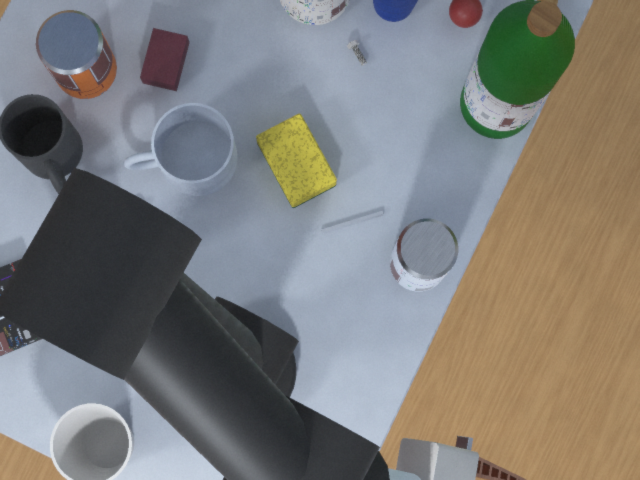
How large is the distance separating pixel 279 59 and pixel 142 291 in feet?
2.46

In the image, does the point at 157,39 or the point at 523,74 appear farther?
the point at 157,39

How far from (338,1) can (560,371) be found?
0.99 metres

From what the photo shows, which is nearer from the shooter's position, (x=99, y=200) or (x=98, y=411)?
(x=99, y=200)

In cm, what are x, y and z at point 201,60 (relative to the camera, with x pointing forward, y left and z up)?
(149.5, 14.1, 21.3)

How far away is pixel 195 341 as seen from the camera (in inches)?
33.23

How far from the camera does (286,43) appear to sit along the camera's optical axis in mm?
1500

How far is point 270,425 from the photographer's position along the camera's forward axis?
35.65 inches

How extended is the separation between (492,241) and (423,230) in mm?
913

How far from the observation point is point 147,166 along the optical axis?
1452mm

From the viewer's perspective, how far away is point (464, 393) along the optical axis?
7.195ft

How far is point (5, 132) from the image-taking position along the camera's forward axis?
1391mm

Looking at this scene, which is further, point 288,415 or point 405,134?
point 405,134

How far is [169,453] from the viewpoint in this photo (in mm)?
1425

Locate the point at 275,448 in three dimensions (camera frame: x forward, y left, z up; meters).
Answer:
(0.913, 0.032, -0.151)

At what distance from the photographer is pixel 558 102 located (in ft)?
7.46

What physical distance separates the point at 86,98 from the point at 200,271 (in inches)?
9.64
